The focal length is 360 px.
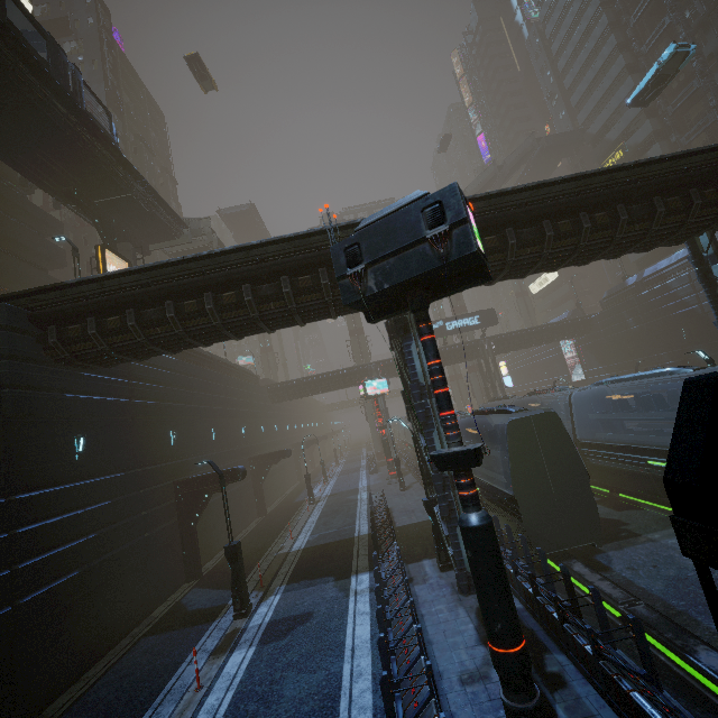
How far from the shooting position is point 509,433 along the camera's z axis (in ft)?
43.1

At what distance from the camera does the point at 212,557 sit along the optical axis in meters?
21.3

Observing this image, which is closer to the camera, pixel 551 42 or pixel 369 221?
pixel 369 221

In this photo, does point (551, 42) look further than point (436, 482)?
Yes

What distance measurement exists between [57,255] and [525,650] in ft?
123

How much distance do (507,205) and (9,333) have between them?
55.9ft

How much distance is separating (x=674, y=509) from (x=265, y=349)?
211 ft

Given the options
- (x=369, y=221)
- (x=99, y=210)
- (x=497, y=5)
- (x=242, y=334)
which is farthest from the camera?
(x=497, y=5)

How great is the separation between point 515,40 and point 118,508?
96602mm

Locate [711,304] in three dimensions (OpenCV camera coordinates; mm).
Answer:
(14896, -2297, 15156)

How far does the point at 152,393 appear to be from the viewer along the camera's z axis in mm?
18406

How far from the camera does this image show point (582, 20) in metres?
46.2

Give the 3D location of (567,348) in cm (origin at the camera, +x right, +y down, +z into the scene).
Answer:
(2817, -144, 4859)

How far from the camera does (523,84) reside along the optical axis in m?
71.0

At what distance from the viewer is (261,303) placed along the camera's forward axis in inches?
494

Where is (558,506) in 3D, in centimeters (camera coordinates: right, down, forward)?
(704, 522, 1270)

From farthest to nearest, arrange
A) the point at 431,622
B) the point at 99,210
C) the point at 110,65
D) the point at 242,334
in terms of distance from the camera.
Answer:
1. the point at 110,65
2. the point at 99,210
3. the point at 242,334
4. the point at 431,622

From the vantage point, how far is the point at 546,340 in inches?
1677

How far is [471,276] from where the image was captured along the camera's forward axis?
256 inches

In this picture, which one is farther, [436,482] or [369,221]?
[436,482]

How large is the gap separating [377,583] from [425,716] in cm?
500

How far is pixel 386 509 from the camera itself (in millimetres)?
18469

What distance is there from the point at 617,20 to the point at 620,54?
15.5 feet
